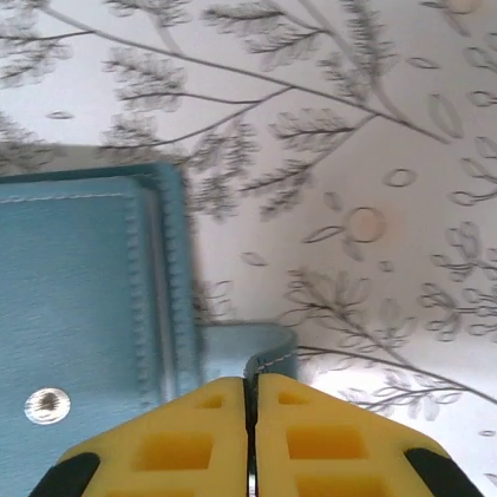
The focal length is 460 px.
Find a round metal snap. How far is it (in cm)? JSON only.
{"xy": [47, 405], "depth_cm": 10.8}
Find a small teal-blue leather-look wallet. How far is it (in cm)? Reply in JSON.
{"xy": [17, 290], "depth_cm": 10.3}
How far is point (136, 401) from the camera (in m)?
0.109
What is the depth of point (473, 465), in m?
0.121
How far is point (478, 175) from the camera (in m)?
0.108
